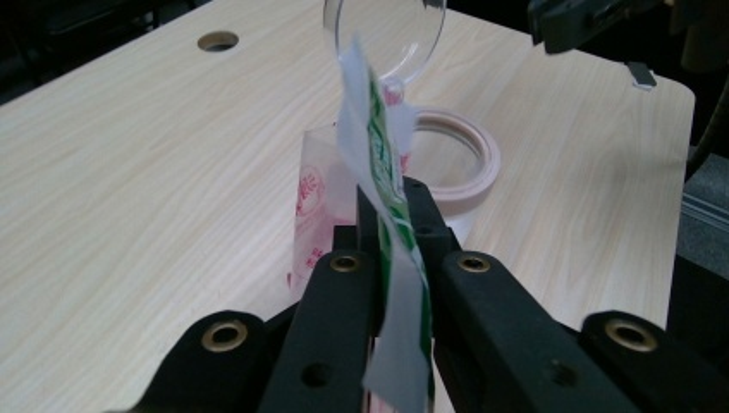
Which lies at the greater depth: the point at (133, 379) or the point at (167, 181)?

The point at (167, 181).

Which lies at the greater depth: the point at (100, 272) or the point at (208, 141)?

The point at (208, 141).

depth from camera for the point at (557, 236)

30.3 centimetres.

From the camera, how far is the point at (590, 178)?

34.4 centimetres.

